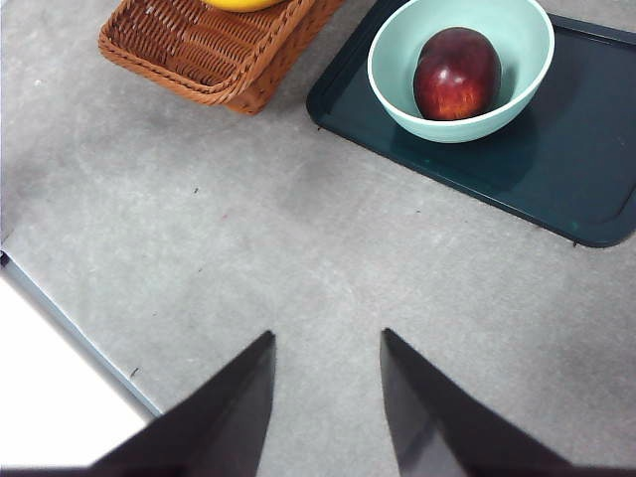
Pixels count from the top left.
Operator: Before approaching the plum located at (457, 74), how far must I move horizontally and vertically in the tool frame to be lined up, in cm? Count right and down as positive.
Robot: 8.5, -6.5
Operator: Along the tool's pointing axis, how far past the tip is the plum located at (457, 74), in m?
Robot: 0.208
